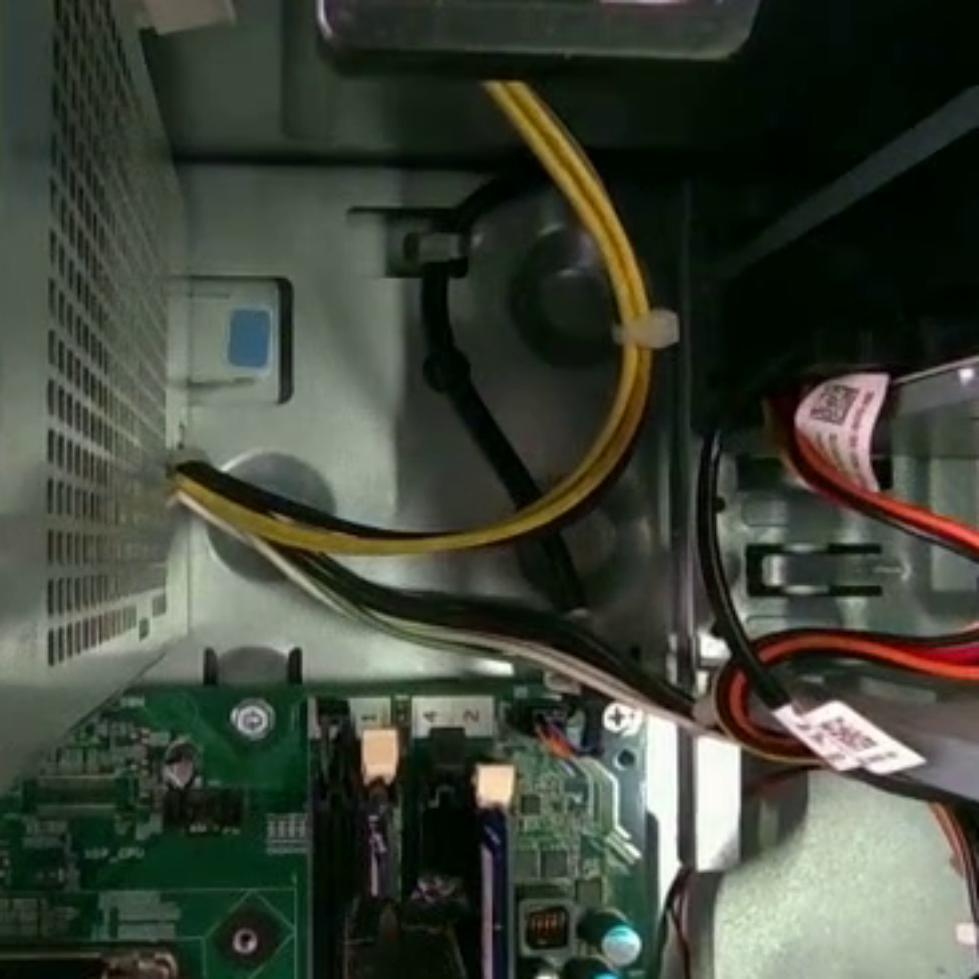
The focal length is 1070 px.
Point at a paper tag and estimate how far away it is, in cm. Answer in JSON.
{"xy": [838, 413], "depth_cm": 15.8}
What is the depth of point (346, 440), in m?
0.223
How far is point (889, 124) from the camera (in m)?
0.191
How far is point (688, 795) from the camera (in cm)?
22.1
